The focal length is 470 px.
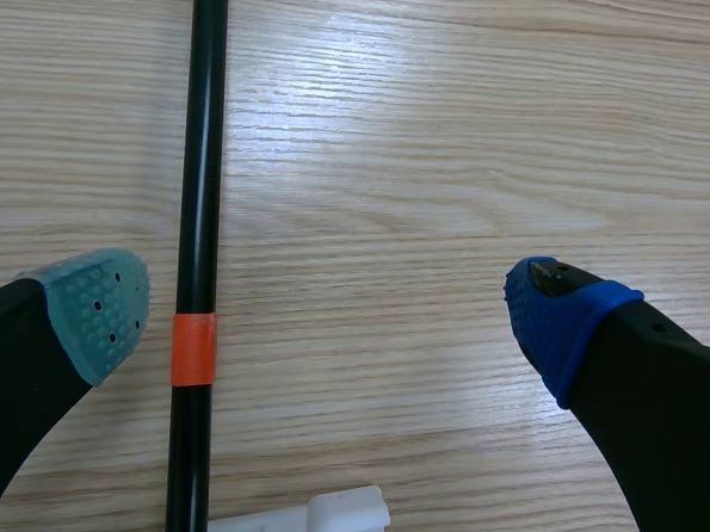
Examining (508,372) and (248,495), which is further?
(508,372)

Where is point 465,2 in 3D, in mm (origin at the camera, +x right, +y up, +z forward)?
(49, 116, 200)

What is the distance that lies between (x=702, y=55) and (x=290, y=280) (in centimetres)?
23.7

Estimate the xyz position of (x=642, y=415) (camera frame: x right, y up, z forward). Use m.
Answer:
(0.048, -0.025, 0.075)

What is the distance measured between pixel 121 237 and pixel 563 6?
0.216m

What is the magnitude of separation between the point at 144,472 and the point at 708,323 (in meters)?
0.251

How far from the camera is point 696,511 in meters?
0.066

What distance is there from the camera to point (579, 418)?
9.4 cm

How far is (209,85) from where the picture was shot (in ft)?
0.510

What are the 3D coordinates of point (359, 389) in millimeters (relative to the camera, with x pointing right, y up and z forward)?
(2, -47, 178)

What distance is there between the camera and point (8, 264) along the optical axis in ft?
0.511

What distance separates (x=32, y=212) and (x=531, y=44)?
0.693 feet

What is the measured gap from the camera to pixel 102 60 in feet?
0.545

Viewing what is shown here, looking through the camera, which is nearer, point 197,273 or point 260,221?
point 197,273

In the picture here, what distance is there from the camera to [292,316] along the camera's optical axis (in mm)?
175

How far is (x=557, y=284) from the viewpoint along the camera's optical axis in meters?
0.094

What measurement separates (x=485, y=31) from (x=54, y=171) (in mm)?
180

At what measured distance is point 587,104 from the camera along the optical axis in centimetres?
21.0

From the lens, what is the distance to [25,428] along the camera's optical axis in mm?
84

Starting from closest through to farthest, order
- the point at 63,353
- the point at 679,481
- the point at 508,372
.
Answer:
the point at 679,481, the point at 63,353, the point at 508,372

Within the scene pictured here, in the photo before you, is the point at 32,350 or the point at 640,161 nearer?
the point at 32,350

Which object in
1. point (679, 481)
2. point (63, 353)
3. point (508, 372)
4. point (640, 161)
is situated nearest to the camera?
point (679, 481)

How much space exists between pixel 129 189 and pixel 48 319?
91 millimetres
